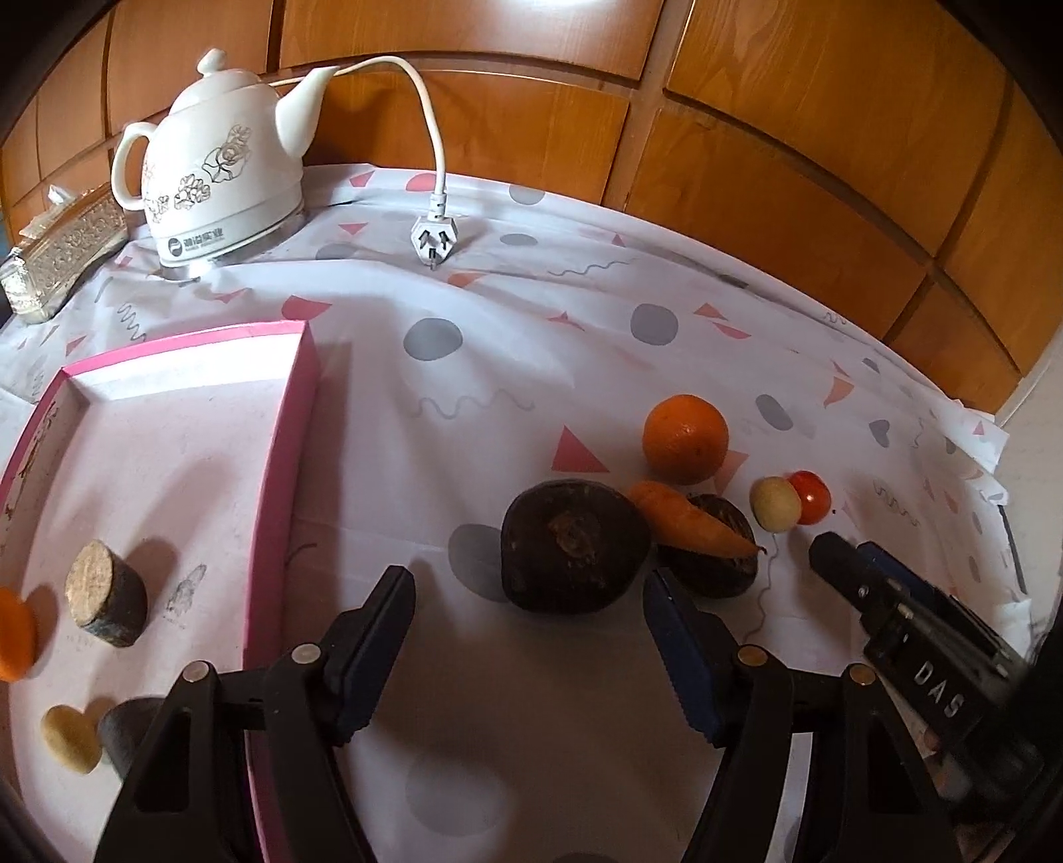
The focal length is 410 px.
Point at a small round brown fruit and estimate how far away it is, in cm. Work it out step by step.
Position in the image: (573, 538)
Edges: (501, 546), (650, 546)
Apparent span = 650 − 501 = 149 px
Physical span ≈ 4.8 cm
Depth = focal length × physical span ÷ apparent span = 410 × 4.8 ÷ 149 = 13.2 cm
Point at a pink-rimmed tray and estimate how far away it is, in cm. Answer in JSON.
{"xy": [190, 409], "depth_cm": 14.5}
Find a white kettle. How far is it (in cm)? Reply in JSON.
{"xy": [223, 202], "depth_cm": 18.8}
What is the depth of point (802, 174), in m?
0.246
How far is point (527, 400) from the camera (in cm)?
18.6
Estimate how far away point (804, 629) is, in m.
0.145
